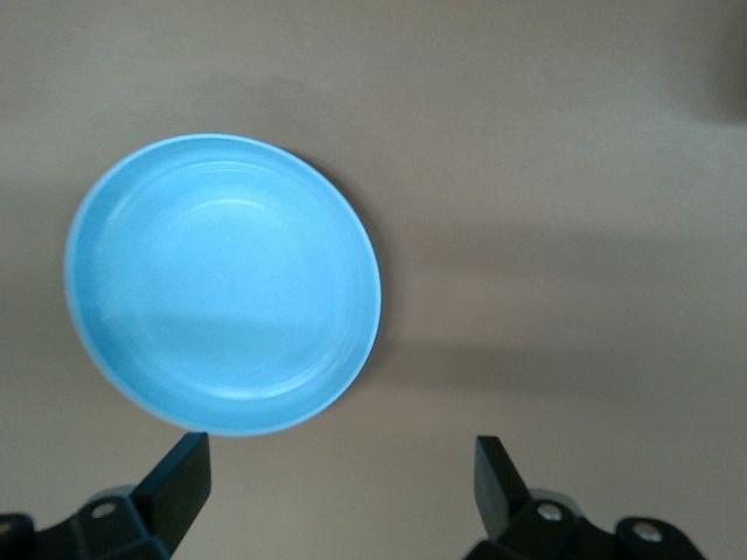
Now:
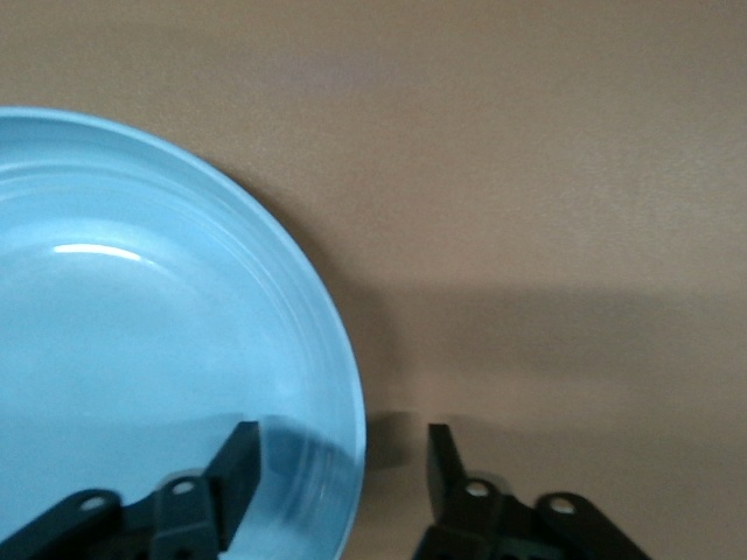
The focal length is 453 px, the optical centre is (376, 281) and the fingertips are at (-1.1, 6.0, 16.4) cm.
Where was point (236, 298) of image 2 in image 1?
[313, 227]
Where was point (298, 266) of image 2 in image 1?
[347, 212]
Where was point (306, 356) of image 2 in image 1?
[351, 263]
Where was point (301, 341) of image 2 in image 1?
[348, 254]
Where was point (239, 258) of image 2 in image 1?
[314, 206]
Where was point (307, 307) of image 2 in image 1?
[351, 234]
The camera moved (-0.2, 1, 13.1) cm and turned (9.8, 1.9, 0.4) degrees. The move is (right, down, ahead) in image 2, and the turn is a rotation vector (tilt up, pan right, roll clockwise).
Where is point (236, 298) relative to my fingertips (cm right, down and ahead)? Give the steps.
Same point in image 1: (313, 227)
Lens distortion: small
With the camera's turn undone = (313, 227) rotated by (-9.8, -1.9, -0.4) degrees = (298, 305)
Parallax in x = 298 - 236 = 62 px
Pixels from centre = 298 - 376 = -78 px
Depth = (focal length · move right - pixels from centre · move ahead) / parallax = (453 · (-0.2) - (-78) · 13.1) / 62 = (-90.6 - (-1021.8)) / 62 = 931.2 / 62 = 15.0 cm
Right of the camera = (x - centre x) · depth / focal length = (236 - 376) · 15.0 / 453 = -4.6 cm
Down from the camera = (y - centre y) · depth / focal length = (298 - 281) · 15.0 / 453 = 0.6 cm
Offset = (right, down, depth) - fingertips = (-4.6, 0.6, 15.0) - (-1.1, 6.0, 16.4) = (-3.5, -5.4, -1.4) cm
Between the fingers? no
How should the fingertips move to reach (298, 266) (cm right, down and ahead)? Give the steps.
Same point in image 1: (347, 212)
Lens distortion: small
With the camera's turn undone = (347, 212) rotated by (-9.8, -1.9, -0.4) degrees = (332, 290)
Parallax in x = 332 - 298 = 34 px
Pixels from centre = 332 - 376 = -44 px
Depth = (focal length · move right - pixels from centre · move ahead) / parallax = (453 · (-0.2) - (-44) · 13.1) / 34 = (-90.6 - (-576.4)) / 34 = 485.8 / 34 = 14.3 cm
Right of the camera = (x - centre x) · depth / focal length = (298 - 376) · 14.3 / 453 = -2.5 cm
Down from the camera = (y - centre y) · depth / focal length = (266 - 281) · 14.3 / 453 = -0.5 cm
Offset = (right, down, depth) - fingertips = (-2.5, -0.5, 14.3) - (-1.1, 6.0, 16.4) = (-1.4, -6.5, -2.1) cm
Between the fingers? no
